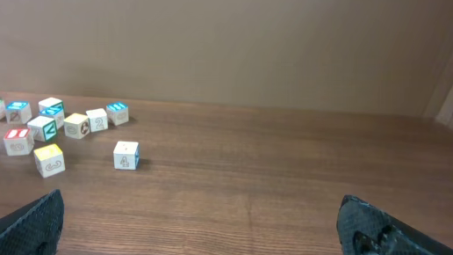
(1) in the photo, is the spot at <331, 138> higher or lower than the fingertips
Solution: higher
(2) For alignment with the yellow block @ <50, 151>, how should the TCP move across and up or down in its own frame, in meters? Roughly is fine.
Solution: 0.21 meters left / 0.15 meters down
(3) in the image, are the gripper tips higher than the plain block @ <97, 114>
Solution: no
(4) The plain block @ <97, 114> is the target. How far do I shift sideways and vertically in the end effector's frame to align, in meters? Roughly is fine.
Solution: 0.18 meters left / 0.15 meters down
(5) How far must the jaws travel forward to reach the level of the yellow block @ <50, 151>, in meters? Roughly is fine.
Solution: approximately 0.25 meters
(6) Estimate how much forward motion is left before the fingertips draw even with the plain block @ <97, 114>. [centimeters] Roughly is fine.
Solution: approximately 37 centimeters
